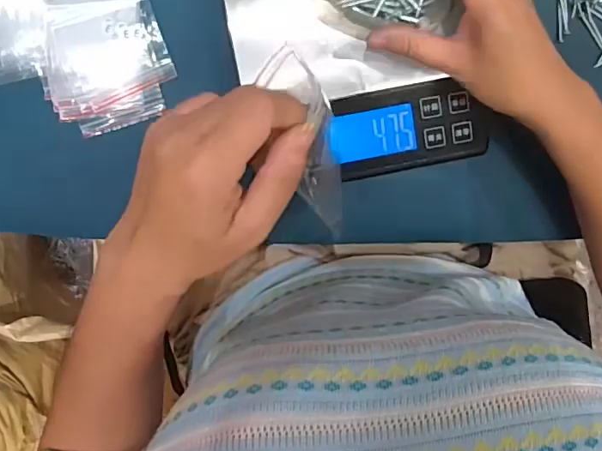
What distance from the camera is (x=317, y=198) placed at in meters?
0.29

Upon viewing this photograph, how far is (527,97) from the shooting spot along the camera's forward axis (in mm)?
271

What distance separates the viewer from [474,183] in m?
0.38

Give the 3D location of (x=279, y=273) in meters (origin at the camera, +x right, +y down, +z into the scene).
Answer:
(-0.016, 0.036, 0.397)

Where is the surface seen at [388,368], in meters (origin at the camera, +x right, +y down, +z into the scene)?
(0.039, 0.064, 0.228)

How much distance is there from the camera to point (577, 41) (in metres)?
0.34

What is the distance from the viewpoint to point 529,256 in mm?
426

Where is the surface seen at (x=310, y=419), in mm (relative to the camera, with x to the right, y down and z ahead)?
(4, 83, 214)

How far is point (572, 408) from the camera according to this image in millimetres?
197

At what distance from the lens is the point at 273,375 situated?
9.01 inches

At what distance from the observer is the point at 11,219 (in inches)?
24.07

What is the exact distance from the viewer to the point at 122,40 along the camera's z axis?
350mm
